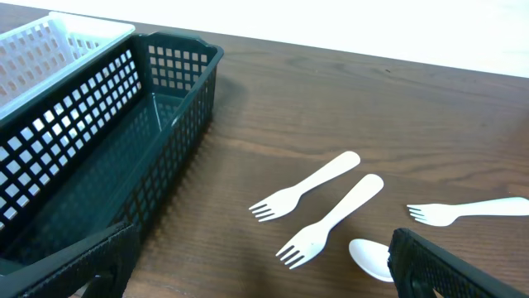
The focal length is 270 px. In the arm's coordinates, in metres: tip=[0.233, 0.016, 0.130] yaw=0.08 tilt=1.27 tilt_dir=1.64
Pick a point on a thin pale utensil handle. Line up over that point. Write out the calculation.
Thin pale utensil handle: at (509, 206)
Going straight down, the gripper lands: below the picture
Error right in the picture ≈ 0.285 m
Error up in the picture ≈ 0.134 m
Picture right, in the arm's axes = (cos(yaw), sin(yaw)) = (cos(0.08), sin(0.08)) = (0.997, 0.080)
Picture up, in the arm's axes = (-sin(yaw), cos(yaw)) = (-0.080, 0.997)
Move = error right × picture right + error up × picture up = 0.285 × (0.997, 0.080) + 0.134 × (-0.080, 0.997) = (0.273, 0.156) m
Target = tip + move = (0.233, 0.016) + (0.273, 0.156) = (0.506, 0.172) m
Distance to move = √(0.273² + 0.156²) = 0.314 m
Lined up already (within 0.02 m)? 0.314 ≥ 0.02, so no
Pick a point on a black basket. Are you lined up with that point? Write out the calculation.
Black basket: at (100, 140)
Going straight down, the gripper lands: below the picture
Error right in the picture ≈ -0.183 m
Error up in the picture ≈ 0.185 m
Picture right, in the arm's axes = (cos(yaw), sin(yaw)) = (cos(0.08), sin(0.08)) = (0.997, 0.080)
Picture up, in the arm's axes = (-sin(yaw), cos(yaw)) = (-0.080, 0.997)
Move = error right × picture right + error up × picture up = -0.183 × (0.997, 0.080) + 0.185 × (-0.080, 0.997) = (-0.197, 0.170) m
Target = tip + move = (0.233, 0.016) + (-0.197, 0.170) = (0.036, 0.186) m
Distance to move = √((-0.197)² + 0.170²) = 0.260 m
Lined up (within 0.02 m)? 0.260 ≥ 0.02, so no
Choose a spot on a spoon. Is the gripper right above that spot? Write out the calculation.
Spoon: at (368, 252)
Going straight down, the gripper lands: below the picture
Error right in the picture ≈ 0.104 m
Error up in the picture ≈ 0.073 m
Picture right, in the arm's axes = (cos(yaw), sin(yaw)) = (cos(0.08), sin(0.08)) = (0.997, 0.080)
Picture up, in the arm's axes = (-sin(yaw), cos(yaw)) = (-0.080, 0.997)
Move = error right × picture right + error up × picture up = 0.104 × (0.997, 0.080) + 0.073 × (-0.080, 0.997) = (0.098, 0.081) m
Target = tip + move = (0.233, 0.016) + (0.098, 0.081) = (0.331, 0.097) m
Distance to move = √(0.098² + 0.081²) = 0.127 m
Lined up (within 0.02 m)? 0.127 ≥ 0.02, so no
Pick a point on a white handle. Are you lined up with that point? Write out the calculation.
White handle: at (345, 161)
Going straight down, the gripper lands: below the picture
Error right in the picture ≈ 0.107 m
Error up in the picture ≈ 0.187 m
Picture right, in the arm's axes = (cos(yaw), sin(yaw)) = (cos(0.08), sin(0.08)) = (0.997, 0.080)
Picture up, in the arm's axes = (-sin(yaw), cos(yaw)) = (-0.080, 0.997)
Move = error right × picture right + error up × picture up = 0.107 × (0.997, 0.080) + 0.187 × (-0.080, 0.997) = (0.092, 0.195) m
Target = tip + move = (0.233, 0.016) + (0.092, 0.195) = (0.325, 0.211) m
Distance to move = √(0.092² + 0.195²) = 0.216 m
Lined up (within 0.02 m)? 0.216 ≥ 0.02, so no
